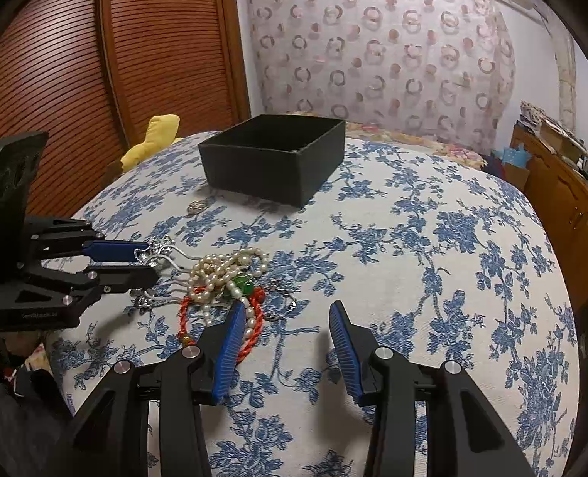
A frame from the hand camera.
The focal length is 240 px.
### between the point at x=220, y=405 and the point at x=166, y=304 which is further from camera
The point at x=166, y=304 is more distant.

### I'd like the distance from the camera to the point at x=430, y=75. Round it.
The camera is 132 centimeters from the point at x=430, y=75.

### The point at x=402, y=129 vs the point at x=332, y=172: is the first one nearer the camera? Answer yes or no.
No

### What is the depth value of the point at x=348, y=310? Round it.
About 14 centimeters.

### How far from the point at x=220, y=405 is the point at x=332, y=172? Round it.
The distance is about 25 centimeters.

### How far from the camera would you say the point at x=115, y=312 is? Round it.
Roughly 15 centimeters from the viewpoint.

